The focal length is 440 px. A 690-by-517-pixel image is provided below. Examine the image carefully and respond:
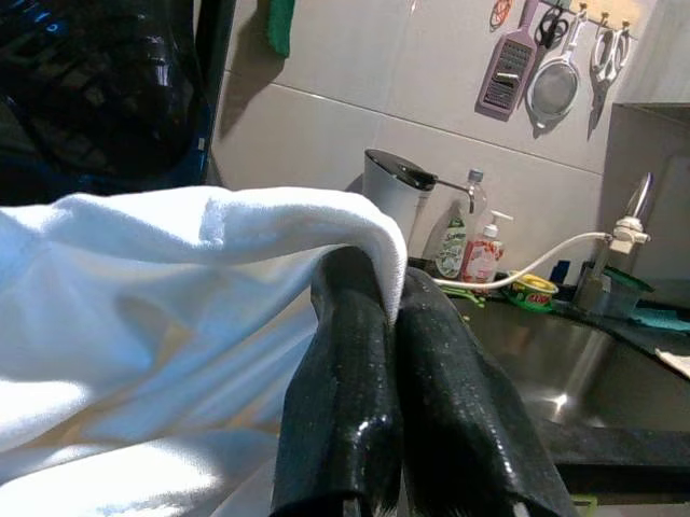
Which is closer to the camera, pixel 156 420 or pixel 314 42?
pixel 156 420

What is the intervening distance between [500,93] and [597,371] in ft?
1.93

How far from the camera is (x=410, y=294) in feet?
0.25

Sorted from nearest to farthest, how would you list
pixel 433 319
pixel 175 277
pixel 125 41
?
pixel 433 319, pixel 175 277, pixel 125 41

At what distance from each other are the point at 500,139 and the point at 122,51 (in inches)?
28.27

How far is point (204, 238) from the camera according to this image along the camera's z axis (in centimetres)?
9.2

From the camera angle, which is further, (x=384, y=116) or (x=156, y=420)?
(x=384, y=116)

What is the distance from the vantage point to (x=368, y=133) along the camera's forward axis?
834mm

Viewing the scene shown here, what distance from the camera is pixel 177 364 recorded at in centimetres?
11.2

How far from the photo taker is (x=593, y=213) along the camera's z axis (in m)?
0.98

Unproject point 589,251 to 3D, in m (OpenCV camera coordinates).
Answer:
(0.574, -0.007, 1.004)

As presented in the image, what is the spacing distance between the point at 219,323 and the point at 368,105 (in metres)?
0.77

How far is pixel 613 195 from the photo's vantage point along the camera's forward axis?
972 millimetres

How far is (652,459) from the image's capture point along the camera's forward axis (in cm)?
48.5

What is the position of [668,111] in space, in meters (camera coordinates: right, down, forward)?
(0.670, -0.293, 0.885)

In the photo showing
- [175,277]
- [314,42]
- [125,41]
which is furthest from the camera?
[314,42]

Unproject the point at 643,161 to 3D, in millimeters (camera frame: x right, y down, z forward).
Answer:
(669, -207, 959)

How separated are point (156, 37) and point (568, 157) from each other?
0.84 metres

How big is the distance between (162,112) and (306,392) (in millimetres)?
431

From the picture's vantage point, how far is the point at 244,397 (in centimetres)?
10.7

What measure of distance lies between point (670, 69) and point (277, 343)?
1.04m

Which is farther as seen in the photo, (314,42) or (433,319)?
(314,42)

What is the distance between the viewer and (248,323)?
0.348 feet
